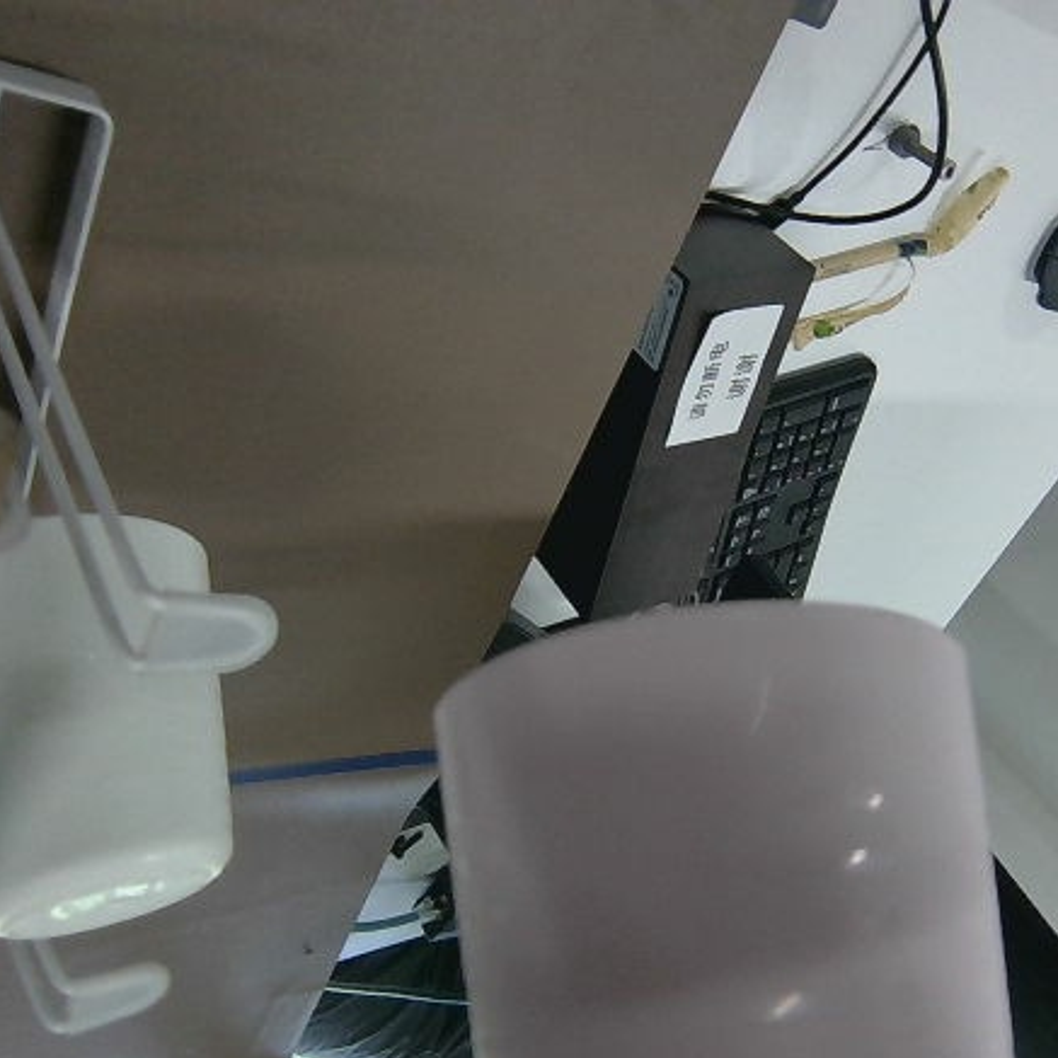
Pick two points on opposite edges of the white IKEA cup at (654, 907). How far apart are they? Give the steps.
True size ≈ 6.3 cm
Edges: (461, 929), (990, 869)
Apparent size = sqrt((990 - 461)^2 + (929 - 869)^2) = 532 px
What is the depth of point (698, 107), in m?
0.397
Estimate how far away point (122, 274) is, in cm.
32.4
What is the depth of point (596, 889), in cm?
11.6
